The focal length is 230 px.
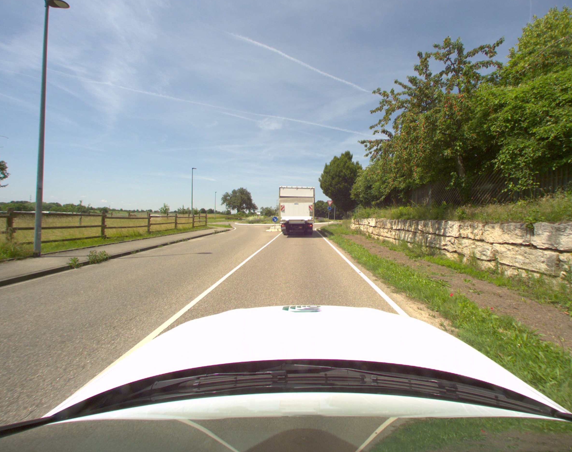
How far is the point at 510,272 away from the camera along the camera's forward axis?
17.3 feet

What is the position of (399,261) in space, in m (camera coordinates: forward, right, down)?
(7.84, 3.86, 1.20)

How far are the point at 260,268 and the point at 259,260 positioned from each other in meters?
1.41

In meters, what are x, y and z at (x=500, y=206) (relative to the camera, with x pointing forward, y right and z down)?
(6.86, 6.60, -0.58)

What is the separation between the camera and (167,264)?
7.49m

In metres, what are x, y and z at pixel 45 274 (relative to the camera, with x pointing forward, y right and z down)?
(6.36, -6.09, 1.19)

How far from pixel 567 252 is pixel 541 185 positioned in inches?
165

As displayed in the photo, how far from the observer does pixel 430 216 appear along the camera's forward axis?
9174 mm

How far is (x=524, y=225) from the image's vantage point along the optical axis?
4.96m

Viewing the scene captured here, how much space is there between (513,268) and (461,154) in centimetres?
578

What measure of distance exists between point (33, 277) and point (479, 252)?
11.5 metres

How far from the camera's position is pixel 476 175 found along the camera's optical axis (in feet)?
25.1

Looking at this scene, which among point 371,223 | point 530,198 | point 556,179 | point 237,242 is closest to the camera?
point 530,198

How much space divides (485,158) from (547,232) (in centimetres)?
558

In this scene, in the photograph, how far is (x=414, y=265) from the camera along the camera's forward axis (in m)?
7.22

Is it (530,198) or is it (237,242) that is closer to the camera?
(530,198)

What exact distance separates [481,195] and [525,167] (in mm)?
2906

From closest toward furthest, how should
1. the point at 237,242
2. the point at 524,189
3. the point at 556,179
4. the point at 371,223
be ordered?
the point at 556,179, the point at 524,189, the point at 237,242, the point at 371,223

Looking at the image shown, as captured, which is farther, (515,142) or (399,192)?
(399,192)

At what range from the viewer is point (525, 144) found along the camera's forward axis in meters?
5.92

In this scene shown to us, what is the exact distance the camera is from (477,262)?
6.28 m

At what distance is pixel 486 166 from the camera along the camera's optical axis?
800cm

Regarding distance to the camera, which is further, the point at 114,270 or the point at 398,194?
the point at 398,194
